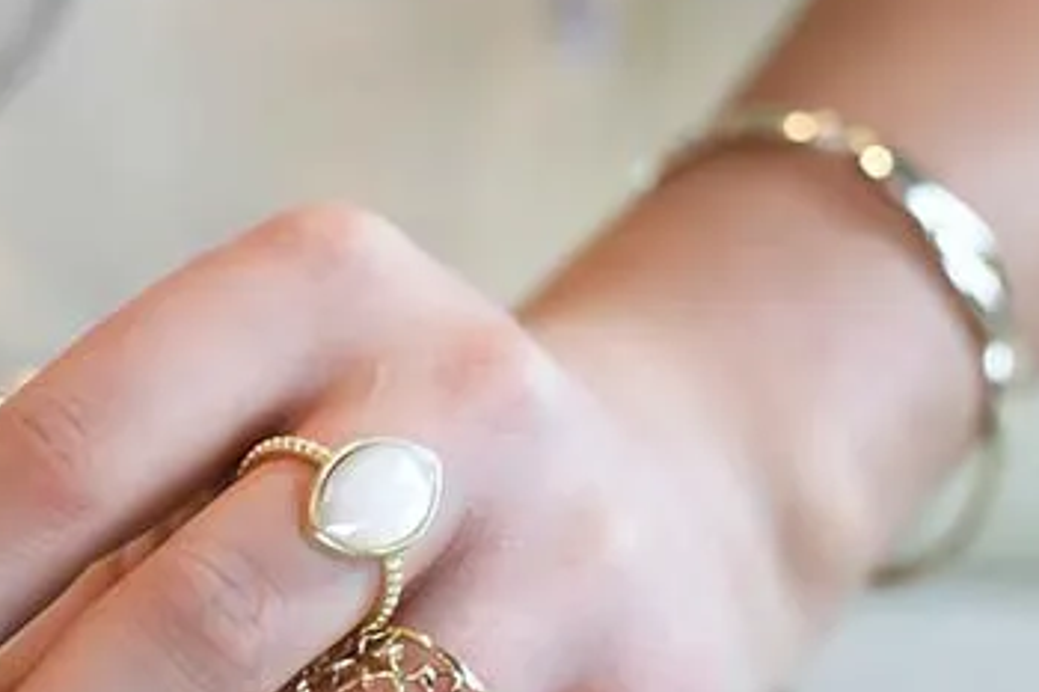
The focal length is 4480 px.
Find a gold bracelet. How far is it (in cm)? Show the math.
Pixel: (951, 259)
Opposite edges: (797, 105), (992, 503)
Apparent span = sqrt((992 - 797)^2 + (503 - 105)^2) = 443 px
Real span ≈ 5.2 cm
Depth = focal length * real span / apparent span = 4480 * 5.2 / 443 = 52.6 cm
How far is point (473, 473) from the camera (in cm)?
44.9
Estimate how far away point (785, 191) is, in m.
0.523
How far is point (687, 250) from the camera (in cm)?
51.9
